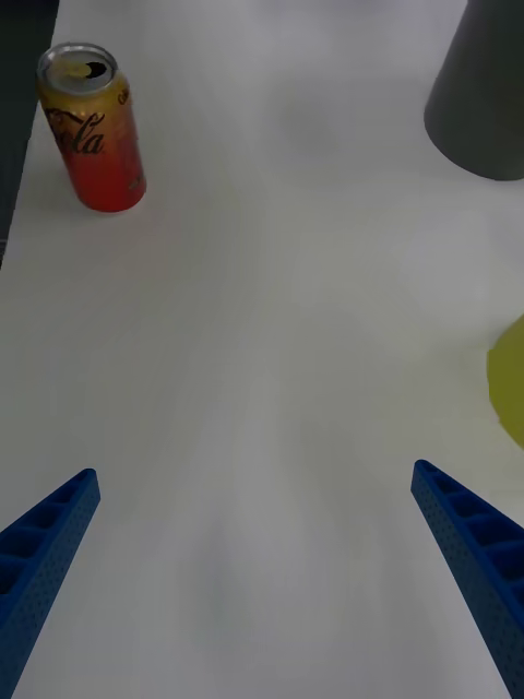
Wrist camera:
<question>Determine whether the spot at <308, 342> or the spot at <348, 19> is closer to the camera.</question>
<answer>the spot at <308, 342></answer>
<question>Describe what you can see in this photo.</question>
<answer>A pale tabletop is seen from above, with an opened drink can near the upper left and a dark gray, rounded object cut off at the upper right. Part of a yellow-green object shows at the right edge. Two blue gripper fingers reach in from the bottom corners, with nothing between them.</answer>
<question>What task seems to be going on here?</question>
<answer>Possibly getting ready to pick something up from the table</answer>
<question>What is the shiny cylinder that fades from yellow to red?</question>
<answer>An opened cola can</answer>
